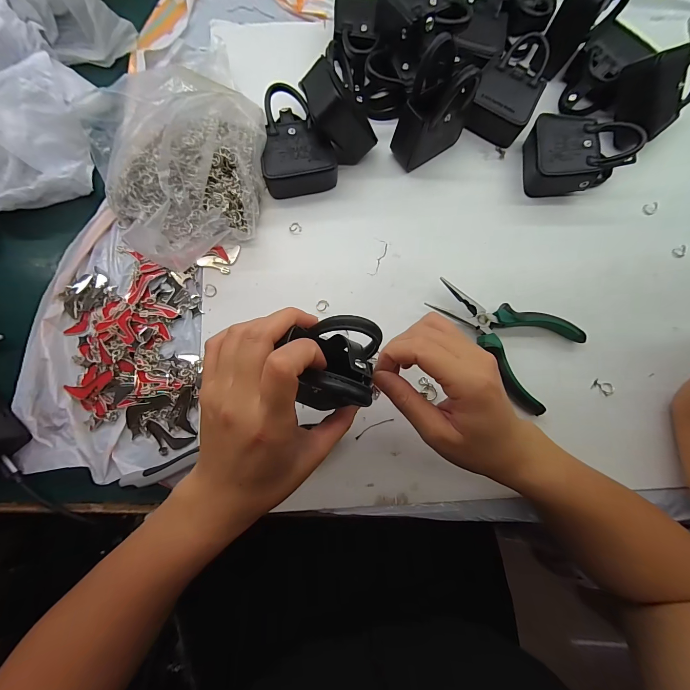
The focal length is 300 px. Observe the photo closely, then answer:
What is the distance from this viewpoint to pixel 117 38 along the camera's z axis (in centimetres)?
34.0

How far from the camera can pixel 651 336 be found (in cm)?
31.9

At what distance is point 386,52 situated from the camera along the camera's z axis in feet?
1.09

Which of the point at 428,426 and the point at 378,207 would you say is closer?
the point at 428,426

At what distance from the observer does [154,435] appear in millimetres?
291

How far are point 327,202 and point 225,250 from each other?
124 mm

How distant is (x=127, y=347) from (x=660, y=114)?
0.60 meters

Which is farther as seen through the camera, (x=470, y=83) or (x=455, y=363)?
(x=470, y=83)

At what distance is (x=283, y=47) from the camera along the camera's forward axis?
0.37 metres

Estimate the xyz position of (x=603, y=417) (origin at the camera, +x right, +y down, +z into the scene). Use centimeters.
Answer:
(25.7, 7.2, 30.3)

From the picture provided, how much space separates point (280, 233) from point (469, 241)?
0.21 m

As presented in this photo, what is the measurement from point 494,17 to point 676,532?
0.54 meters

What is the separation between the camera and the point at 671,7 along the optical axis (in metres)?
0.39

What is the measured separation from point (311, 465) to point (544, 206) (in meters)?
0.38

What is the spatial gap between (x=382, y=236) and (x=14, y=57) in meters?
0.41

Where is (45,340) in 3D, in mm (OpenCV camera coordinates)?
(-292, -5, 296)

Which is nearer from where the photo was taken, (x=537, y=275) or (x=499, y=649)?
(x=537, y=275)

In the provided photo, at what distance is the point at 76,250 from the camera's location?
31.8 centimetres

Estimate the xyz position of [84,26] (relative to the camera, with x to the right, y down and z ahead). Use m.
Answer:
(-0.303, -0.371, 0.354)

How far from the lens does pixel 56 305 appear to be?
0.31 meters

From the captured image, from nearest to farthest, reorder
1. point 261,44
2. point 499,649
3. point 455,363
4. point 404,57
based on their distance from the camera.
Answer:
point 455,363, point 404,57, point 261,44, point 499,649

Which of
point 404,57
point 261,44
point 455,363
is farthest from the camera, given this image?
point 261,44

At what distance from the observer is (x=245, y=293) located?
319mm
